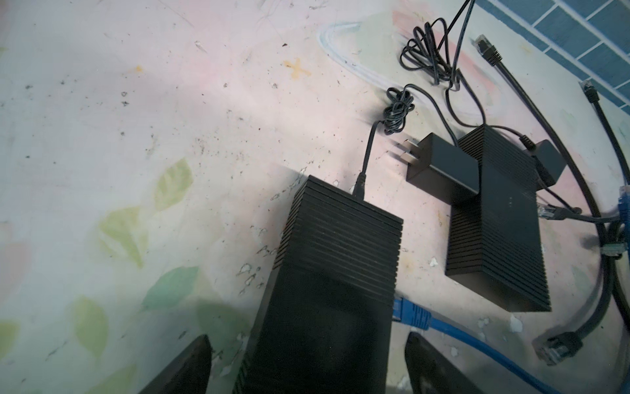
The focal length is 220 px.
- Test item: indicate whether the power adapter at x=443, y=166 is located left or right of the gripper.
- Right
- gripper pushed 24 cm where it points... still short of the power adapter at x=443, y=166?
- No
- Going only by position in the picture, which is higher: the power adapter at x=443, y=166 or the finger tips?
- The power adapter at x=443, y=166
